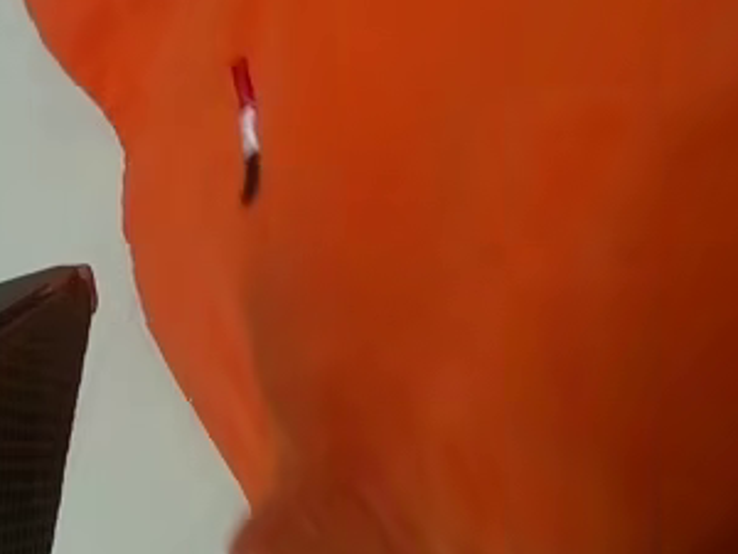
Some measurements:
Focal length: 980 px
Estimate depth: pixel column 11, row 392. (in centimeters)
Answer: Approximately 7.8 cm.
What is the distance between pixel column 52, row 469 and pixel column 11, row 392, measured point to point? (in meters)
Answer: approx 0.014 m
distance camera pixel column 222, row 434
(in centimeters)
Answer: It's about 12.8 cm away.
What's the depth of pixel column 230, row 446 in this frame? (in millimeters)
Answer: 126 mm, roughly.
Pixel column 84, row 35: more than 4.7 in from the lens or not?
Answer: yes
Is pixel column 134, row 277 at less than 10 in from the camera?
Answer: yes
